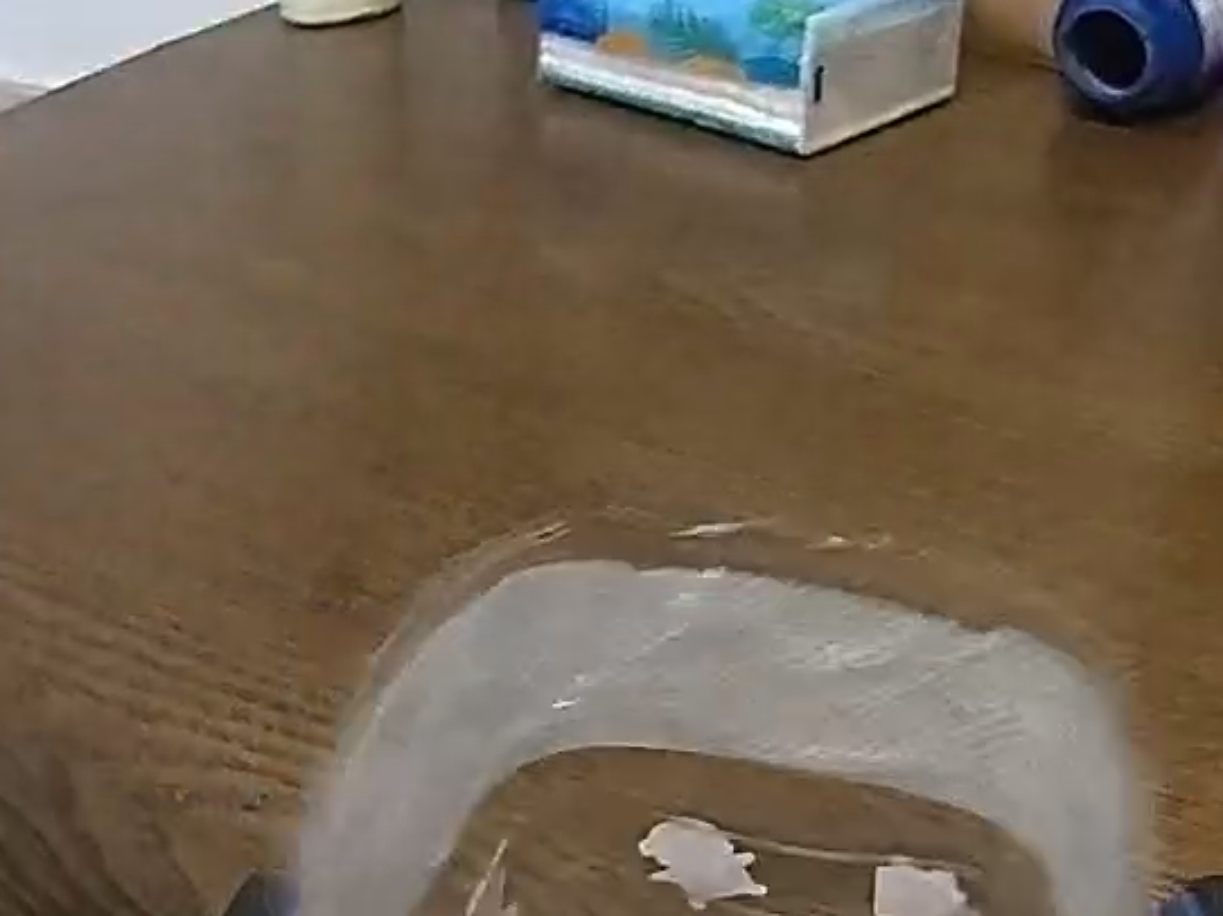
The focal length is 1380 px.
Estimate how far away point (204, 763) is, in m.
0.233
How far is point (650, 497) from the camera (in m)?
0.304
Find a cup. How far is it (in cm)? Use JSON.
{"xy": [725, 867], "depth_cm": 21.7}
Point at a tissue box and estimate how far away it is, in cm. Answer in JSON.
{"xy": [714, 32], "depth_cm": 46.9}
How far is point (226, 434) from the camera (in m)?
0.322
